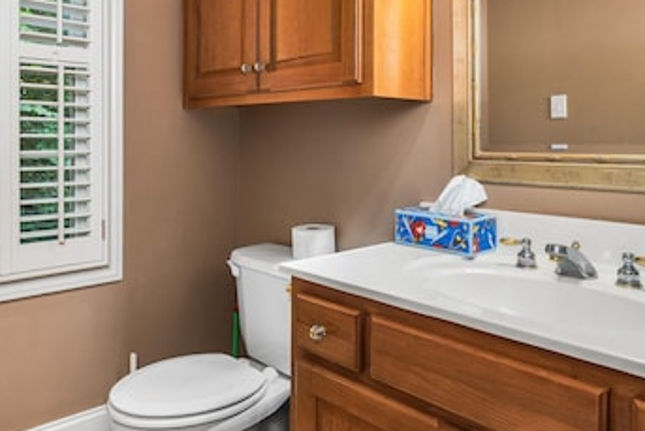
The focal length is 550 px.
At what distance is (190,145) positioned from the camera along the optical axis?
7.20 ft

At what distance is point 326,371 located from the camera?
1264 millimetres

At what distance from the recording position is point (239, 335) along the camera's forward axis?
7.42 ft

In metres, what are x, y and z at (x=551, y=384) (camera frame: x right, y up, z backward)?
(0.34, -0.25, -0.89)

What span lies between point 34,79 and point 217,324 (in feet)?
4.00

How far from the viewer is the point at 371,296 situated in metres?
1.14

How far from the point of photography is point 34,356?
1857mm

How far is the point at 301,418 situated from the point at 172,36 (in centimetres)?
149

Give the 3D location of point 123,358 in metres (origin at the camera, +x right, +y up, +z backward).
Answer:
(-0.76, -0.53, -2.09)

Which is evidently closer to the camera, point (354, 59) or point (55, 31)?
point (354, 59)

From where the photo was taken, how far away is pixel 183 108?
2149 millimetres

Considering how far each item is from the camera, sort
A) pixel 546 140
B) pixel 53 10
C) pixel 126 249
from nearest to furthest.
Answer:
pixel 546 140
pixel 53 10
pixel 126 249

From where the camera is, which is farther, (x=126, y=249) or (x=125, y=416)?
(x=126, y=249)

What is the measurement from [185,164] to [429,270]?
4.01 ft

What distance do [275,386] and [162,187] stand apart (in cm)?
88

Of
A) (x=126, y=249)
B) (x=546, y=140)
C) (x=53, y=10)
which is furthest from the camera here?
(x=126, y=249)

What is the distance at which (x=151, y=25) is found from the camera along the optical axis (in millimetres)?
2009

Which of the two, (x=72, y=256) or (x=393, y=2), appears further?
(x=72, y=256)

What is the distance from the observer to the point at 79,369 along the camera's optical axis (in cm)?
198

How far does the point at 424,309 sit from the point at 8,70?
1.48m

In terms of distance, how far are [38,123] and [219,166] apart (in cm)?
75

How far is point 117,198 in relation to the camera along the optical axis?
1977 mm

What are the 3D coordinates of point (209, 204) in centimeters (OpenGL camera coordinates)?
(-48, 5, -229)
